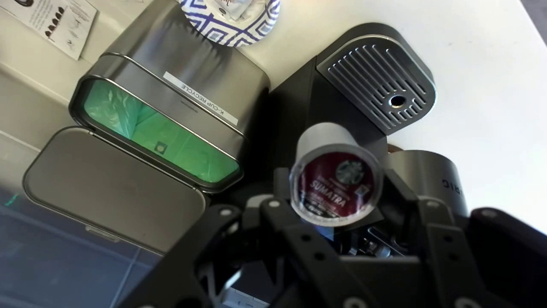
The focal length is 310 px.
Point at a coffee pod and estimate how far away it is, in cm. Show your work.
Location: (336, 173)
Edge pixels: (293, 166), (381, 188)
Apparent size = √((381 − 293)² + (188 − 166)²) = 91 px
Physical size ≈ 4.6 cm
Depth = focal length × physical size ÷ apparent size = 310 × 4.6 ÷ 91 = 15.7 cm
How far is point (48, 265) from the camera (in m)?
0.46
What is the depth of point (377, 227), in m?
0.36
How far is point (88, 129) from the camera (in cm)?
43.1
